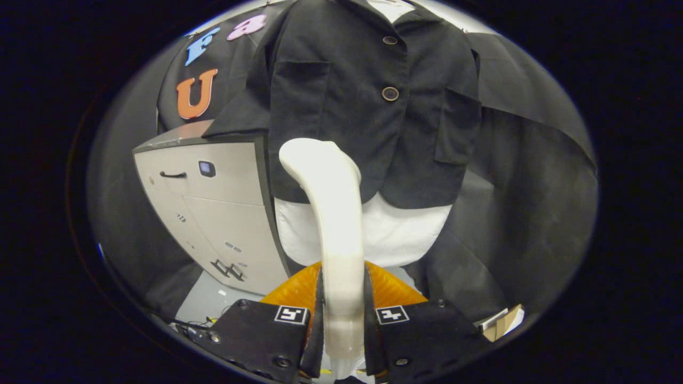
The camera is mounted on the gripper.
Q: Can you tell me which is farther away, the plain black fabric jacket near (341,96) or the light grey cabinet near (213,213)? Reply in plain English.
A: The light grey cabinet is farther.
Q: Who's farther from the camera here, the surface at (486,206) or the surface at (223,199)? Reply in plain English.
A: The surface at (486,206), by depth.
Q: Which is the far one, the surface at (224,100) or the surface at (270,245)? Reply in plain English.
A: My answer is the surface at (224,100).
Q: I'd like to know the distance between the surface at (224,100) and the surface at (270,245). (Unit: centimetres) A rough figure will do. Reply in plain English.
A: 76 cm or so.
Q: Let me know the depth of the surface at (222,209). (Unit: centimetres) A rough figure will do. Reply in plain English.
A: It's roughly 32 cm from the lens.
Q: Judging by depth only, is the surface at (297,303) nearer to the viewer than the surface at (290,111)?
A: Yes
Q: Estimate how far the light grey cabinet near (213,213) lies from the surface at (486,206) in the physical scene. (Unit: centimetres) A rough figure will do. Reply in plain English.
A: Straight line: 99 cm.
